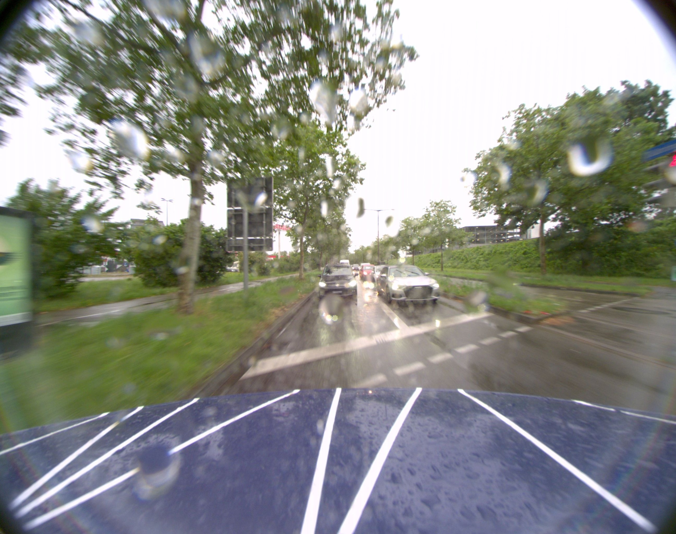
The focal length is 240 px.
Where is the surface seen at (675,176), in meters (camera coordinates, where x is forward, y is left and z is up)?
(3.56, -5.04, 1.39)

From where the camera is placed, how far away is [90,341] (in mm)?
4306

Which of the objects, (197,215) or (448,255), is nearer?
(197,215)

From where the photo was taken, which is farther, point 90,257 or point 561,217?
point 561,217

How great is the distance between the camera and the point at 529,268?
3238cm

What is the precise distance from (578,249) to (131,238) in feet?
116

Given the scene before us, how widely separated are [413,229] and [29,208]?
4926 centimetres

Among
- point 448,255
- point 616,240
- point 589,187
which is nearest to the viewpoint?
point 589,187

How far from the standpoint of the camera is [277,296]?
36.4 ft

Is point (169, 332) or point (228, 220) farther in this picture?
point (228, 220)

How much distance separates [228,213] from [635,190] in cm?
2267

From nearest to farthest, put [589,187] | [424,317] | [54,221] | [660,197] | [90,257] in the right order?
[660,197] < [424,317] < [54,221] < [90,257] < [589,187]

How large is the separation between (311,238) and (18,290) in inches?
1105

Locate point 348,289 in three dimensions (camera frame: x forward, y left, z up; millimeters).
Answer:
(10431, -380, -847)

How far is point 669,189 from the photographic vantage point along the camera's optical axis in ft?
12.0

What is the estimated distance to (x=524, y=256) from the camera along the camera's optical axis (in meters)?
37.1

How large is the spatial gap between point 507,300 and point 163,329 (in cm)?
903

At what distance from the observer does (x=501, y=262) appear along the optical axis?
40404 mm

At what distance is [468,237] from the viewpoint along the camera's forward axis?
3390 cm

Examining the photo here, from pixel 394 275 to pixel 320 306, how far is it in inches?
144

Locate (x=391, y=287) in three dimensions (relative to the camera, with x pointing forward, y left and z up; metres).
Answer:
(8.85, -1.92, -0.68)

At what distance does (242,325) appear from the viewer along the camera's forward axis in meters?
5.63

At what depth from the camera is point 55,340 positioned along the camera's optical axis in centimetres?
451
